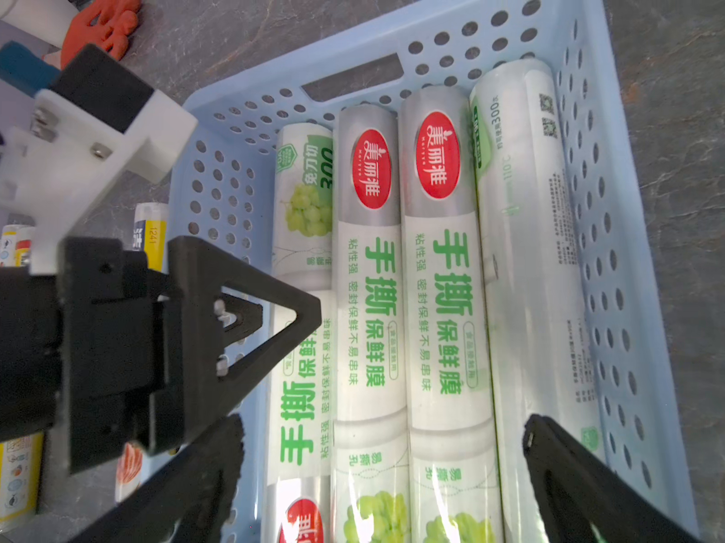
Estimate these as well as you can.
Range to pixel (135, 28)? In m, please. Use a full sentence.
The z-distance from the camera to pixel (135, 28) is 0.432 metres.
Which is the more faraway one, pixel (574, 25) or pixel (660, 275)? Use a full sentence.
Comparing how far pixel (574, 25) and pixel (660, 275) are from the camera, the farther is pixel (660, 275).
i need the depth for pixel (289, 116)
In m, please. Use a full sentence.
Pixel (289, 116) appears at a camera distance of 0.226 metres.
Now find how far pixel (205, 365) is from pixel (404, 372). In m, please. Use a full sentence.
Pixel (404, 372) and pixel (205, 365) sit about 0.107 metres from each other.
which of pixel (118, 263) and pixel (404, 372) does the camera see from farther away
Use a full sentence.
Depth comparison of pixel (118, 263) and pixel (404, 372): the farther is pixel (404, 372).
